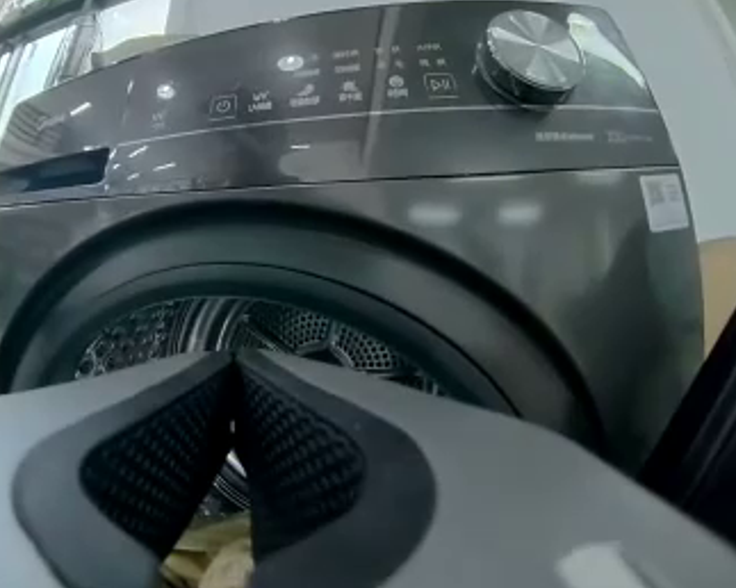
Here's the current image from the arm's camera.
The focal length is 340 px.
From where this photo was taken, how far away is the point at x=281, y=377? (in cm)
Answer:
9.7cm
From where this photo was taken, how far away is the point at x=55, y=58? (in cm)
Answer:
121.5cm
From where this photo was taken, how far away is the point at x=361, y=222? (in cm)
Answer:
17.9cm
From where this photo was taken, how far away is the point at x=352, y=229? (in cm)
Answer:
18.3cm
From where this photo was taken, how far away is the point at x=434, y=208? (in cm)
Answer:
17.9cm
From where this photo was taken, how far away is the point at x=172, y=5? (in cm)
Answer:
92.2cm
